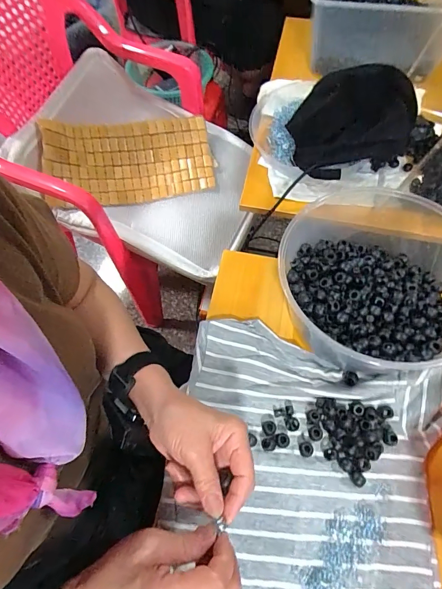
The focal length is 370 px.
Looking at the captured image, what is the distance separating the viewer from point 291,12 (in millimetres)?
935

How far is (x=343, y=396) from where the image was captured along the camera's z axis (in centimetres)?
41.5

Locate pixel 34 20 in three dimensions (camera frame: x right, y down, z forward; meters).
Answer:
(-0.384, -0.564, 0.755)

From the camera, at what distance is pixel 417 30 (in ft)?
2.165

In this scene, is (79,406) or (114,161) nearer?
(79,406)

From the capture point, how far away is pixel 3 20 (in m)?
0.734

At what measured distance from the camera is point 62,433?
279mm

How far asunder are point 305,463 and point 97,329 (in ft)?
0.890

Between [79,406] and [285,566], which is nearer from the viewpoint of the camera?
[79,406]

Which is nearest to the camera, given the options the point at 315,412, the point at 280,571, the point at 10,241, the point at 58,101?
the point at 10,241

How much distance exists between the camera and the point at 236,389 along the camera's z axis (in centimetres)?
43.2

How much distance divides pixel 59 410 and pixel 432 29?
32.85 inches

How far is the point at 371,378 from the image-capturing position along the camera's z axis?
433 millimetres

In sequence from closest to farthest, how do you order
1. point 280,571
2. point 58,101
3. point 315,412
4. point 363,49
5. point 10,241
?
point 10,241 < point 280,571 < point 315,412 < point 363,49 < point 58,101

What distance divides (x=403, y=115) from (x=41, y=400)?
585mm

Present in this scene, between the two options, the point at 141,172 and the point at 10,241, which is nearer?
the point at 10,241

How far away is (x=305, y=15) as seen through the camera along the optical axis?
0.908 metres

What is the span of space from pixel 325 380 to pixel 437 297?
0.171 metres

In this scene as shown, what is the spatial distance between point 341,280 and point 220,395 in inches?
7.95

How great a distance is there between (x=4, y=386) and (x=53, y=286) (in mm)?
114

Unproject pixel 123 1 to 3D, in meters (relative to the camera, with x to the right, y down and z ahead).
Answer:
(-0.297, -0.895, 1.118)

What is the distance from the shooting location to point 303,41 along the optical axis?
919mm

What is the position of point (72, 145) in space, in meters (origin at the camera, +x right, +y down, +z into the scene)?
(-0.323, -0.324, 0.799)
